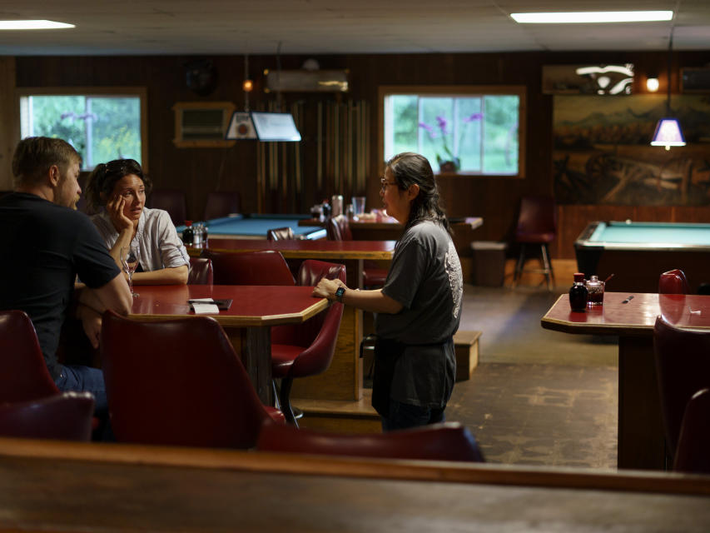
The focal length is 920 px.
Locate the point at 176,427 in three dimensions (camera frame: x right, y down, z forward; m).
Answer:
(-0.53, 0.47, 2.73)

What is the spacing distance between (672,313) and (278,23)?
5237 millimetres

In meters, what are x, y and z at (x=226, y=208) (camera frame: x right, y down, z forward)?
(-1.52, -0.69, 11.01)

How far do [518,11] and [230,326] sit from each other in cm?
444

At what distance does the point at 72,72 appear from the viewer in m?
11.4

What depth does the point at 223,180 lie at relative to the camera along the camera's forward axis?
443 inches

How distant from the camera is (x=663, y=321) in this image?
112 inches

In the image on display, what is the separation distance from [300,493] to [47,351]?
1.78 metres

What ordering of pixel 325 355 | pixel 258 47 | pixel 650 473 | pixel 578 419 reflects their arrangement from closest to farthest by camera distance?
pixel 650 473 → pixel 325 355 → pixel 578 419 → pixel 258 47

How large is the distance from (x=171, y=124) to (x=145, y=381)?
895 centimetres

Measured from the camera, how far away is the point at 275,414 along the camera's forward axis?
120 inches

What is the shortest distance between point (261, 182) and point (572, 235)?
3.69m

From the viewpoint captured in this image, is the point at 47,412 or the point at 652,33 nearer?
the point at 47,412

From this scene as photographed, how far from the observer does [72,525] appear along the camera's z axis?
1.33 meters

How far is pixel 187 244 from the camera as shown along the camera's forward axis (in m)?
5.89

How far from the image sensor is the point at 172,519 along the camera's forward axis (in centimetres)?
134

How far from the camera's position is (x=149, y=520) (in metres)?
1.34

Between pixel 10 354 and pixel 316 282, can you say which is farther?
pixel 316 282

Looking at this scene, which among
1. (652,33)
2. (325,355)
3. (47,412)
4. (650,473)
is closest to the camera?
(650,473)

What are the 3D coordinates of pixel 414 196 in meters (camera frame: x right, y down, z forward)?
(0.19, -0.23, 3.00)

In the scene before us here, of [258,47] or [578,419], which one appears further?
[258,47]

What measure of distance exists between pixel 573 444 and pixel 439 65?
269 inches

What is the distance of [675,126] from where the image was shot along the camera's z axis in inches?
305
